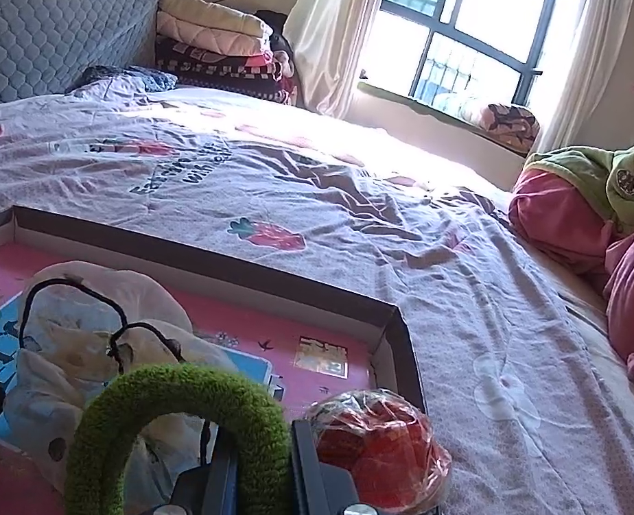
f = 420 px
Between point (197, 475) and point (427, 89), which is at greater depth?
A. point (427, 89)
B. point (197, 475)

A

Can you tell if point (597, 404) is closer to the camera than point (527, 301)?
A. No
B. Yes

B

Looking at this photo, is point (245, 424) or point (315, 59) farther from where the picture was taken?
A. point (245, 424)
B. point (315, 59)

B

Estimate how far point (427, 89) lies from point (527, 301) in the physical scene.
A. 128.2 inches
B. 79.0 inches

A

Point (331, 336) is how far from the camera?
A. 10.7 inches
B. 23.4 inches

A

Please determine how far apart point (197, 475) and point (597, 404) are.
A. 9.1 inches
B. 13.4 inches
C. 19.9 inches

B

